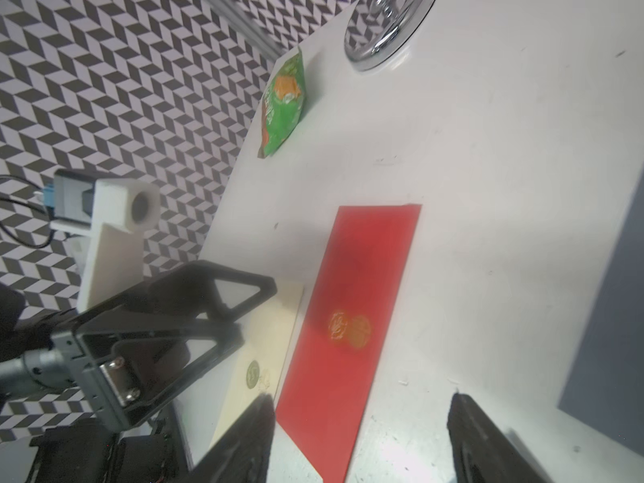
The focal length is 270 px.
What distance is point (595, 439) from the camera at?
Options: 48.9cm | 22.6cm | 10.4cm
10.4cm
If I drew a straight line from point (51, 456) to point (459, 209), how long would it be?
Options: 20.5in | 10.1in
20.5in
